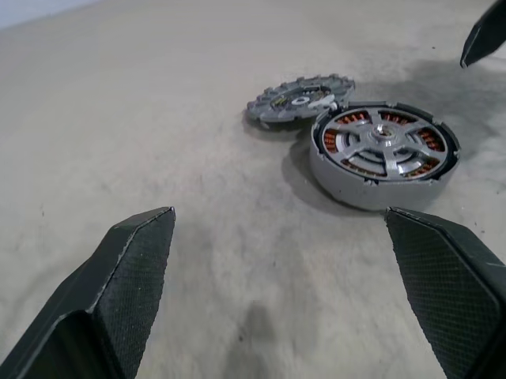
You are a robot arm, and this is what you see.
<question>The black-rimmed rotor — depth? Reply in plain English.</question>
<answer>The distance from the camera to the black-rimmed rotor comes out to 21 cm.</answer>
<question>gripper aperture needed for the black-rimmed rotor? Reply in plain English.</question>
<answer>The black-rimmed rotor has a width of 9 cm.</answer>
